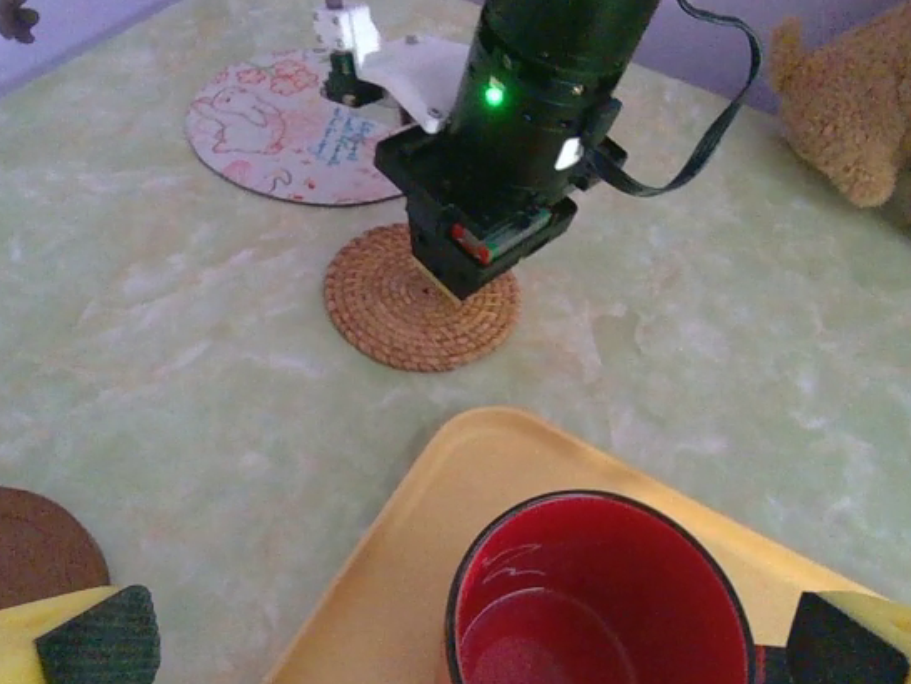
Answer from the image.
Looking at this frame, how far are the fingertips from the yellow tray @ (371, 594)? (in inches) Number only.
7.3

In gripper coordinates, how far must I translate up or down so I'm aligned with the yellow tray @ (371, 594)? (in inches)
down: 5.3

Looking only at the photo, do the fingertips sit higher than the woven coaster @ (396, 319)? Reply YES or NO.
NO.

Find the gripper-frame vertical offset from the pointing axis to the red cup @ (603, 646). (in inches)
down: 5.7

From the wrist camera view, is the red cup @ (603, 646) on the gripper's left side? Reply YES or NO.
NO.

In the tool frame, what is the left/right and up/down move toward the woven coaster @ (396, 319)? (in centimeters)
left: 4.0, then down: 6.9

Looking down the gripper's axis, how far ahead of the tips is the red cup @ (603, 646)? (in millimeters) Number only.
105

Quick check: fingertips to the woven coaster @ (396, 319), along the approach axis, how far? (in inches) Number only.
9.7

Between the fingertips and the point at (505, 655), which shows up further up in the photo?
The fingertips.

